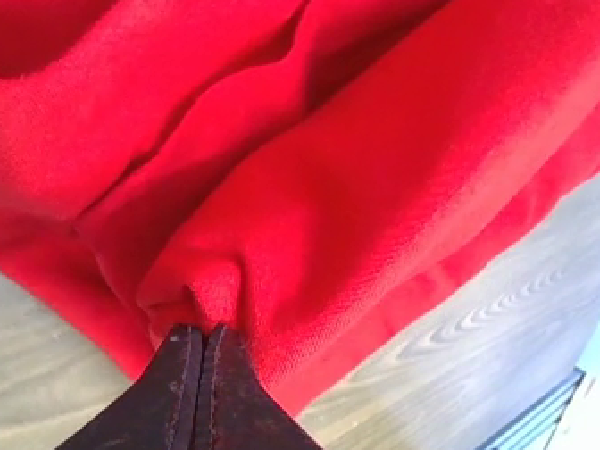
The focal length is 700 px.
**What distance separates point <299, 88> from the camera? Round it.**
Around 19 cm.

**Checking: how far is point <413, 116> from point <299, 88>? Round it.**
Around 4 cm.

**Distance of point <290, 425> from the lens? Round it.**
Around 9 cm.

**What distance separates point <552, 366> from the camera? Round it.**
Around 73 cm.

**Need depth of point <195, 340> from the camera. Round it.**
Around 13 cm.

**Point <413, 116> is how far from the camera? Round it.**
Around 16 cm.

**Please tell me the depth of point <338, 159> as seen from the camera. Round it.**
Around 16 cm.

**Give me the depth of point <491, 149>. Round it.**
Around 16 cm.

